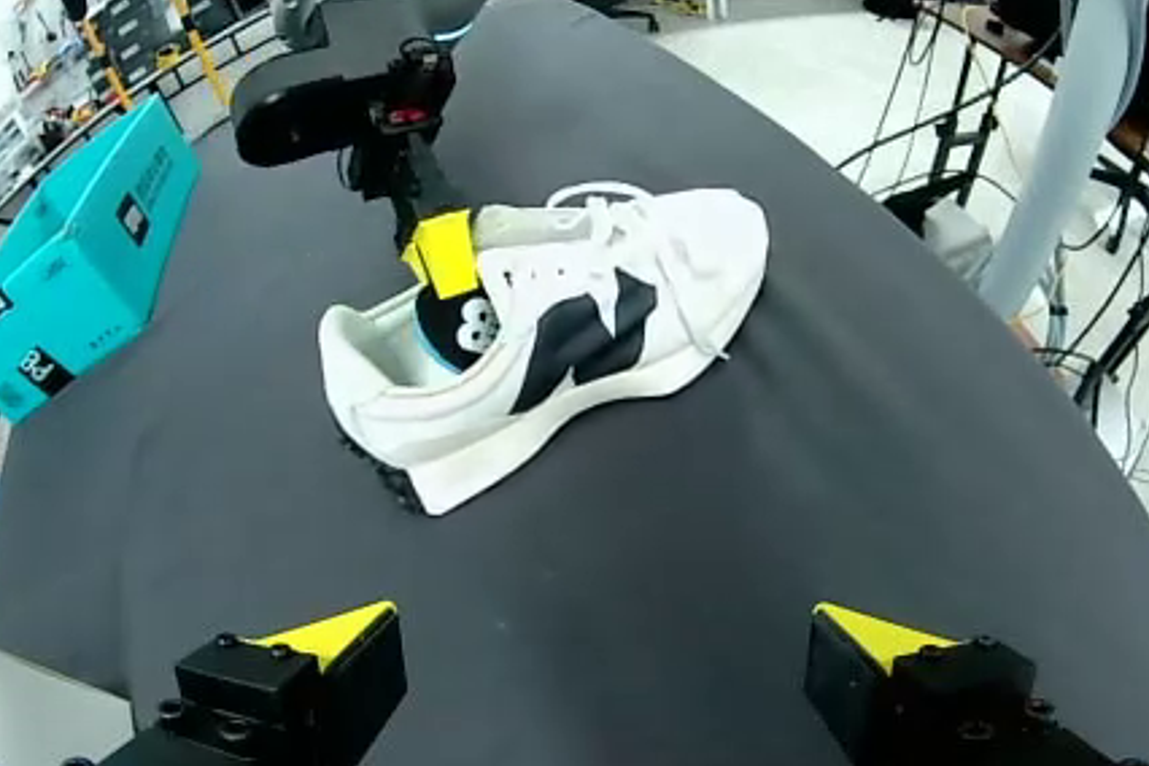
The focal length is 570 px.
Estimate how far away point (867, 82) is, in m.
2.08
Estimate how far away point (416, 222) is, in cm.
25.0
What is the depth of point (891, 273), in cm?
37.5
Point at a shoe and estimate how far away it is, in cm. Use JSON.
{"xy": [621, 292], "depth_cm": 29.4}
